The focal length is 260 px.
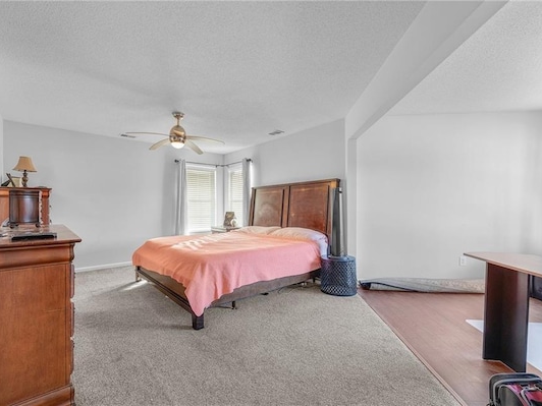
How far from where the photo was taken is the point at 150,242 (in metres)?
3.71

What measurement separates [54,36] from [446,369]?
4076 millimetres

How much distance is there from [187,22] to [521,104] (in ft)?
14.7

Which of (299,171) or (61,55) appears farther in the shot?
(299,171)

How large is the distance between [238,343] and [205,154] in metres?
5.05

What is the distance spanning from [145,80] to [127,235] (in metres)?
3.52

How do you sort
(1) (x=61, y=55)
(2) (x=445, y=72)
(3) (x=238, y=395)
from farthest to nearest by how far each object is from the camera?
(2) (x=445, y=72)
(1) (x=61, y=55)
(3) (x=238, y=395)

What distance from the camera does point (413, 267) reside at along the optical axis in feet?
13.6

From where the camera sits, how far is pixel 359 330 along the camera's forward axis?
267 cm

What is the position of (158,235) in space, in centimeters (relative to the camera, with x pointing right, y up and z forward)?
(-252, -72, 562)

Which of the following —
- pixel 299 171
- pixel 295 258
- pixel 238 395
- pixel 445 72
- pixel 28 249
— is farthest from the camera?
pixel 299 171

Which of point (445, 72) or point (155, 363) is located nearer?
point (155, 363)

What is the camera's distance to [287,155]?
5.26 m

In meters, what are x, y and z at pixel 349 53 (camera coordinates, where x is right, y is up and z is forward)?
(0.71, 1.36, 2.39)

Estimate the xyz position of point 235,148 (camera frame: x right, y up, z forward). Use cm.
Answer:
(-87, 132, 619)

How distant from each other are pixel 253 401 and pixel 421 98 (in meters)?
3.87

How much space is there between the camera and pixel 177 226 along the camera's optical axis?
569cm

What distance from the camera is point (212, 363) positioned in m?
2.02

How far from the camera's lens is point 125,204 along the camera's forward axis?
5.16 meters

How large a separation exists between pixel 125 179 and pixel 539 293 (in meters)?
6.90

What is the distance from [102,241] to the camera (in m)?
4.84

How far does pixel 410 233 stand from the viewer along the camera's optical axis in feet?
13.7
